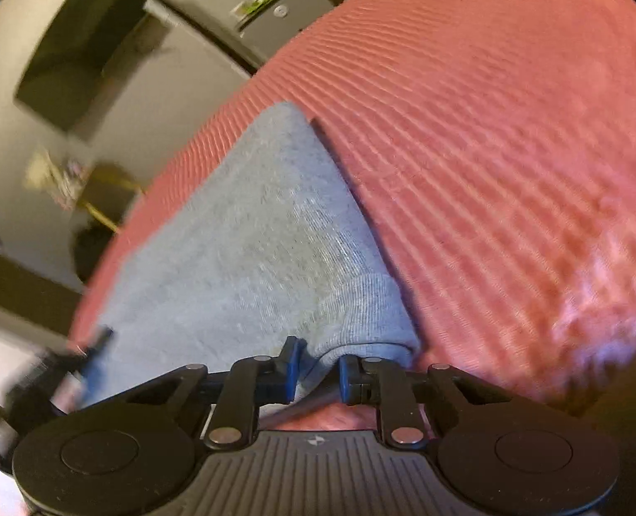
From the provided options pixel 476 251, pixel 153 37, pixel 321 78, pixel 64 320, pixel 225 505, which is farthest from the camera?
pixel 64 320

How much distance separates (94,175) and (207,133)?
5.704 feet

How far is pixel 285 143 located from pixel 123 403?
0.211 metres

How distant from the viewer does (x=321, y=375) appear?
12.0cm

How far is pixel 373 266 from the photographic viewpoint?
136 millimetres

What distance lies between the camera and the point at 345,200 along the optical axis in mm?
171

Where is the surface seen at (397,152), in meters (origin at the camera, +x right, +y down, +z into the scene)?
(0.056, -0.076, 0.206)

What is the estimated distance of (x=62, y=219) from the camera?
1.874m

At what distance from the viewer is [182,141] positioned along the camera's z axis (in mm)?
1796

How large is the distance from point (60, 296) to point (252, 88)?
3.348 metres

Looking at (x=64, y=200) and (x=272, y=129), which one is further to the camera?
(x=64, y=200)

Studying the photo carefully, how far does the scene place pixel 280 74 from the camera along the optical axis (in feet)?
1.405

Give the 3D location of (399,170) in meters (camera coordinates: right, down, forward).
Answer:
(0.054, -0.059, 0.198)

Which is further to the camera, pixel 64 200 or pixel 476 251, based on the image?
pixel 64 200

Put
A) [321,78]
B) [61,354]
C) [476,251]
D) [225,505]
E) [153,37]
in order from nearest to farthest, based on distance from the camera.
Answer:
1. [225,505]
2. [476,251]
3. [61,354]
4. [321,78]
5. [153,37]

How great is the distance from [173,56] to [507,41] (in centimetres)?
184.5

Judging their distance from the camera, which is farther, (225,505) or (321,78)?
(321,78)

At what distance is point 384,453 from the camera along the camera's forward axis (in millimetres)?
52

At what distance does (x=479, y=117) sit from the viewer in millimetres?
173

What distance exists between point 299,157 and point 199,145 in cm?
39.9

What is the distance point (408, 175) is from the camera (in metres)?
0.190

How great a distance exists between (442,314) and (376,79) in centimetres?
24.0

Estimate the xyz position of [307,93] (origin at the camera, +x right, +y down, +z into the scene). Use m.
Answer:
(-0.012, -0.200, 0.338)
